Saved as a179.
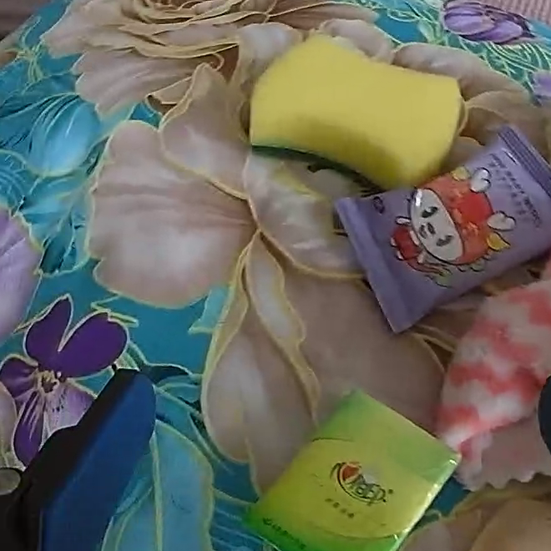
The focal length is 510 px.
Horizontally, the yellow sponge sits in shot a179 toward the right.
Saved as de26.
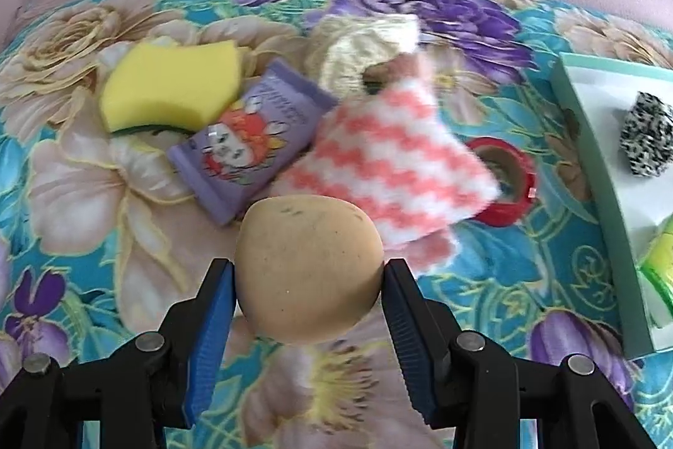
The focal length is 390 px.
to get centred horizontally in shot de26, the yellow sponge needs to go right.
